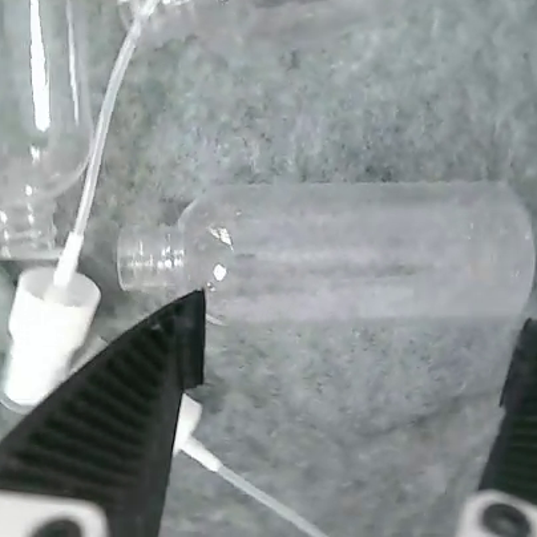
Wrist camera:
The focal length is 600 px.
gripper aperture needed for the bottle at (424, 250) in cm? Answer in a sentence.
I'd put it at 4.6 centimeters.
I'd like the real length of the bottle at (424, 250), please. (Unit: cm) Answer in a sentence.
It measures roughly 13.6 centimeters.
